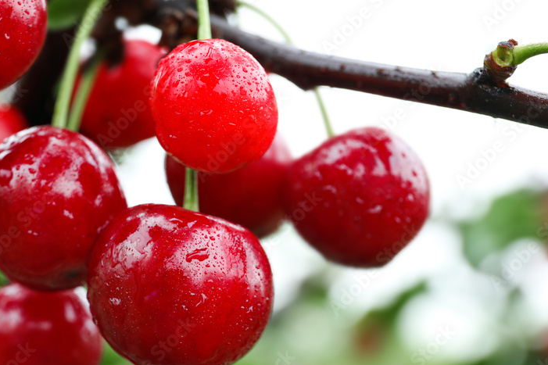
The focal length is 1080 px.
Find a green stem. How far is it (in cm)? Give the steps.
Location: (84, 91)
Endpoints: (70, 130), (99, 51)
Apparent size = √((99 − 70)² + (130 − 51)²) = 84 px
Actual size ≈ 1.1 cm
Distance = focal length × actual size / apparent size = 1080 × 1.1 / 84 = 14.1 cm
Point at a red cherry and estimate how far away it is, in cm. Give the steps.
Location: (178, 291)
Endpoints: (91, 258), (266, 322)
Apparent size = √((266 − 91)² + (322 − 258)²) = 186 px
Actual size ≈ 2.2 cm
Distance = focal length × actual size / apparent size = 1080 × 2.2 / 186 = 12.8 cm
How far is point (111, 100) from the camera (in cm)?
15.7
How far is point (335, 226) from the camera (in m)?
0.142
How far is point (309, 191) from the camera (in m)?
0.142
